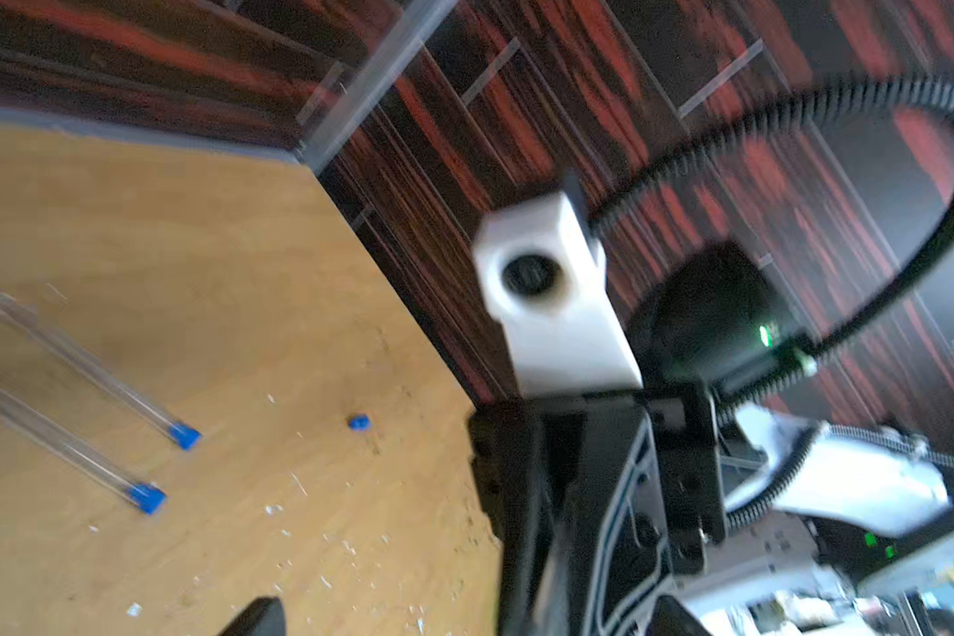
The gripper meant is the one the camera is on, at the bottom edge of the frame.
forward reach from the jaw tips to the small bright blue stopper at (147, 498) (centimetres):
18.5
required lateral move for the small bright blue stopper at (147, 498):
left
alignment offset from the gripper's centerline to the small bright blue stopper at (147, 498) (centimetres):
left: 22.3 and down: 13.5
